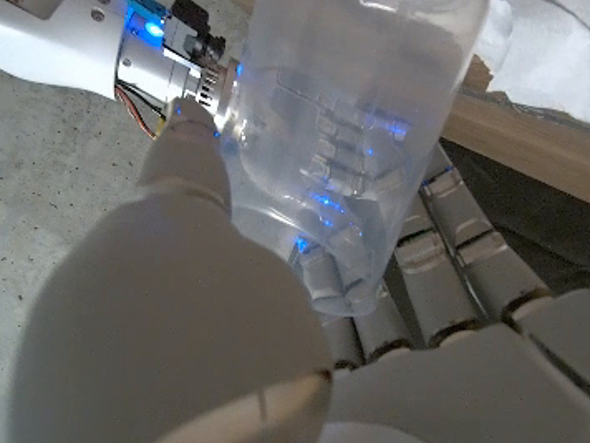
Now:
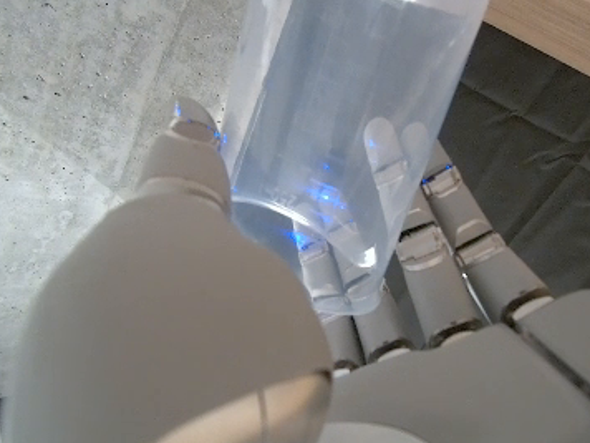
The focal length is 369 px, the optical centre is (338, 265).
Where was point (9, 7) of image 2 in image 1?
[107, 188]
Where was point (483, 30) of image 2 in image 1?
[536, 187]
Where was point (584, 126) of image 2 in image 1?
out of view
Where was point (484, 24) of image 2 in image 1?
[537, 181]
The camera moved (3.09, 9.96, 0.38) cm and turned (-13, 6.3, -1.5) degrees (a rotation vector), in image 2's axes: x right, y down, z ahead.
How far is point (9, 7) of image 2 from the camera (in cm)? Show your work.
In image 1: (107, 188)
Lens distortion: small, but non-square pixels can throw off triangulation
Depth by eye ≈ 68.0 cm
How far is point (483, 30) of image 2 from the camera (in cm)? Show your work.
In image 1: (536, 187)
Lens distortion: small, but non-square pixels can throw off triangulation
Depth by eye ≈ 59.9 cm
